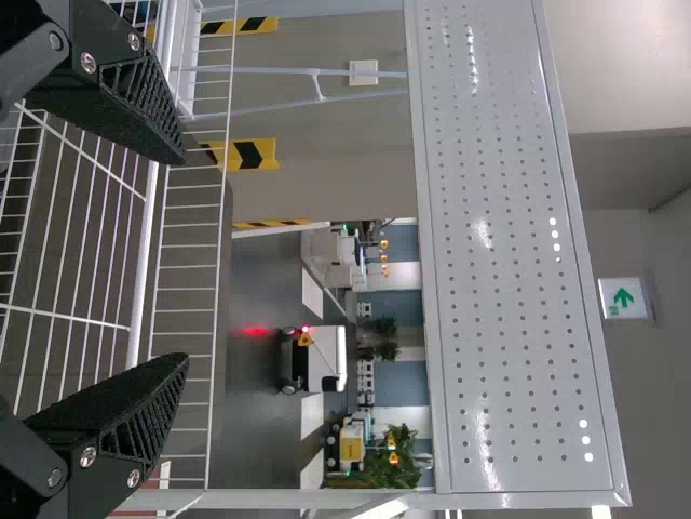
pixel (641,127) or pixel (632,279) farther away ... pixel (632,279)
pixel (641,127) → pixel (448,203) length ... 1.51 m
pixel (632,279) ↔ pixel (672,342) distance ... 0.37 m
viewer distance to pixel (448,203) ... 0.52 m
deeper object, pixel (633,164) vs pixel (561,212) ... pixel (633,164)
